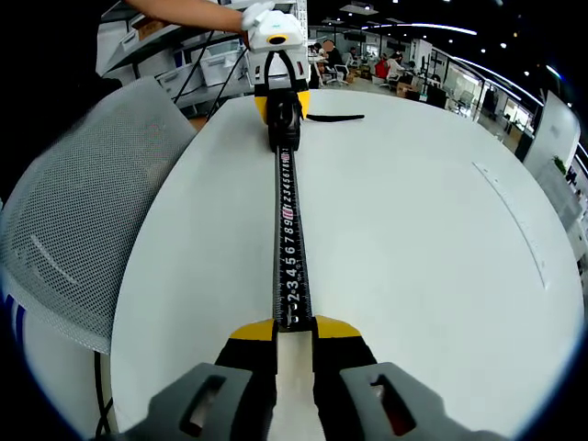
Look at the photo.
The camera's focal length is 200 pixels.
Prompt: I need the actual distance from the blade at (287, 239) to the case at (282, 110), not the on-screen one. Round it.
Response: I'd say 18 cm.

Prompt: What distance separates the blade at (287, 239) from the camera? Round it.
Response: About 16 cm from the camera.

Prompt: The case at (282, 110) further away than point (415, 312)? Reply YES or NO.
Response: YES

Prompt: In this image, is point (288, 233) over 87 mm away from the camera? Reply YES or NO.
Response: YES

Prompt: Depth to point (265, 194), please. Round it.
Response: Somewhere near 21 cm.

